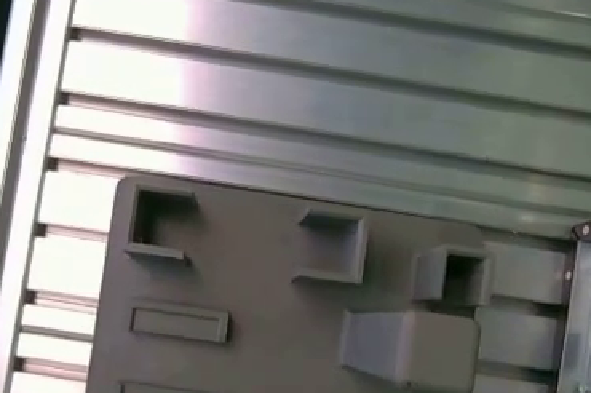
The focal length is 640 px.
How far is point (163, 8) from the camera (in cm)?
37.9
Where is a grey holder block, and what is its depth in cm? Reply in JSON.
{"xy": [412, 347], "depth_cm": 22.9}
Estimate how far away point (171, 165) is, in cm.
37.6
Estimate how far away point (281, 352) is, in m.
0.365
